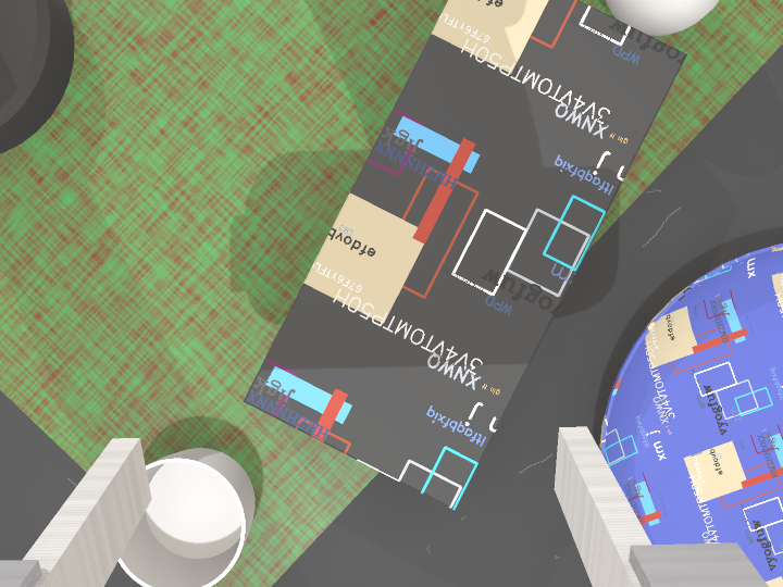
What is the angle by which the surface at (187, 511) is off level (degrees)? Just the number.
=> 0
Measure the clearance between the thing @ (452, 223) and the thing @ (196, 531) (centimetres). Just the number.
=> 3
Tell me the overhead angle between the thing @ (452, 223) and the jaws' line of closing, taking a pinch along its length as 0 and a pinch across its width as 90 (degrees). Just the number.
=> 61
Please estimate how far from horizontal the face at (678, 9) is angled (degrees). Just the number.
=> 62
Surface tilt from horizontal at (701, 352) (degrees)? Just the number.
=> 0
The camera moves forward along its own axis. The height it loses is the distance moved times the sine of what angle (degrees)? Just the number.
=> 89
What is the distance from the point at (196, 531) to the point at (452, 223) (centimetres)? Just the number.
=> 15
